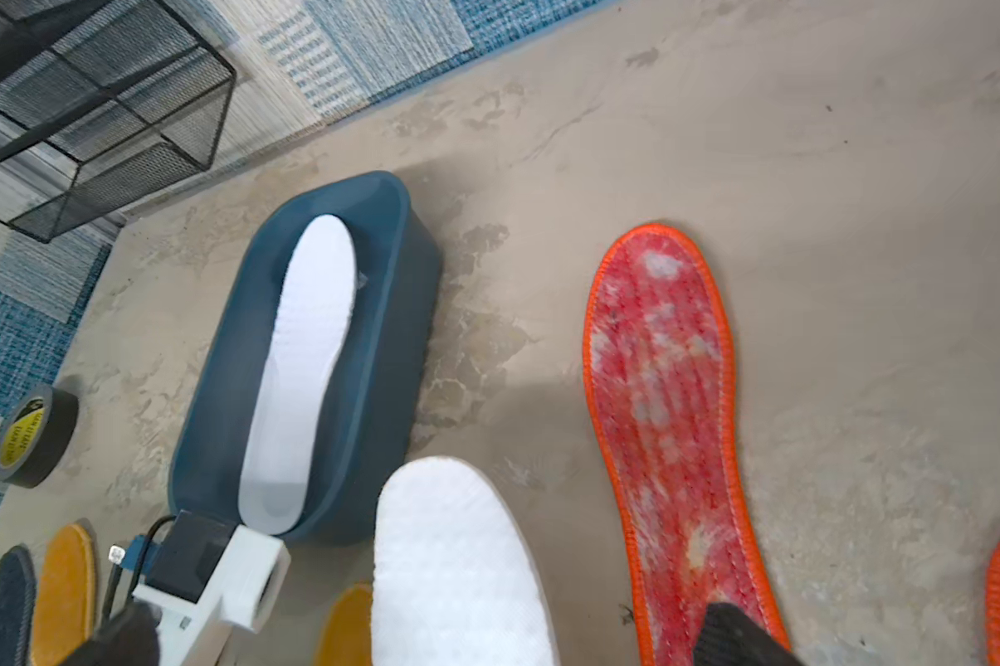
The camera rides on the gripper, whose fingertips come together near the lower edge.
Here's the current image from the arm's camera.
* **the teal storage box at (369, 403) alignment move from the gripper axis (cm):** left 4, then down 10
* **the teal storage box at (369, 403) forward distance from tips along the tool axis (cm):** 22
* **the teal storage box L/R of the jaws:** left
